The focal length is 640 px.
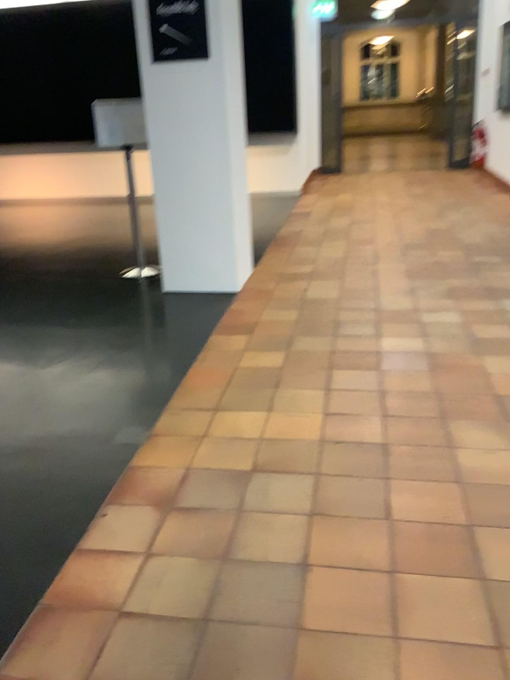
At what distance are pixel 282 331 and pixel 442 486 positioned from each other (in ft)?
5.52

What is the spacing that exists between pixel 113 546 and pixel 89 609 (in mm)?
266

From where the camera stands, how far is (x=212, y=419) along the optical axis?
2.80 meters

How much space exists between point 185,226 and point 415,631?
349 centimetres

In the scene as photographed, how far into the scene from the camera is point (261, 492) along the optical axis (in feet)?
7.47

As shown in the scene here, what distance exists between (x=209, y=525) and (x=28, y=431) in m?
1.08

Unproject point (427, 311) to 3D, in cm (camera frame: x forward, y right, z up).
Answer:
(394, 105, 18)

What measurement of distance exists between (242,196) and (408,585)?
3331mm

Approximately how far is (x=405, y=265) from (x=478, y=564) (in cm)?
328

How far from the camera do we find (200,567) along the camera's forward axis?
191 centimetres

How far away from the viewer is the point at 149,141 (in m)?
4.45

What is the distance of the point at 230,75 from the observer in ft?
13.8

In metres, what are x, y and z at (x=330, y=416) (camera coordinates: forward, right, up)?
(2.76, 0.32, -0.33)

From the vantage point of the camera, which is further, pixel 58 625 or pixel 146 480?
pixel 146 480

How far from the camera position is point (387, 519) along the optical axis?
6.83 feet

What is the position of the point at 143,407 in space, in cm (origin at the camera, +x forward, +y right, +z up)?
(294, -51, -31)

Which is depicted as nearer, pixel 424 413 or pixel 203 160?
pixel 424 413

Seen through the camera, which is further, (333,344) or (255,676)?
(333,344)

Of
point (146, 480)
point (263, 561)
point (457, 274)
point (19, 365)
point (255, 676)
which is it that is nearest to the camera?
point (255, 676)

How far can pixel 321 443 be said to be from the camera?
2562 mm

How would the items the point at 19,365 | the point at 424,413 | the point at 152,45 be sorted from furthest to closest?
1. the point at 152,45
2. the point at 19,365
3. the point at 424,413

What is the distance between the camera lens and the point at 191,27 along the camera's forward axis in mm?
4131

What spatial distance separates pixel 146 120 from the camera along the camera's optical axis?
4.40 meters
